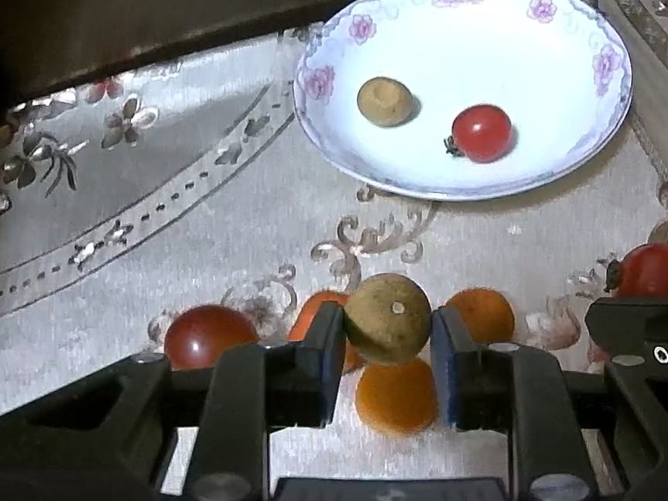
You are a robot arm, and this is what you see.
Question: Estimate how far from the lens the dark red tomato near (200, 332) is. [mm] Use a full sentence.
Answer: The dark red tomato near (200, 332) lies at roughly 209mm from the camera.

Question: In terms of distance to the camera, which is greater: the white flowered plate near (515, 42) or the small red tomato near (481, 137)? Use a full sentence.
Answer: Of the white flowered plate near (515, 42) and the small red tomato near (481, 137), the more remote from the camera is the white flowered plate.

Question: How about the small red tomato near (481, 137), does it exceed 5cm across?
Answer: No

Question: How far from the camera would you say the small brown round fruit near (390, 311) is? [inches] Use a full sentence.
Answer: Looking through the camera, the small brown round fruit near (390, 311) is about 5.5in away.

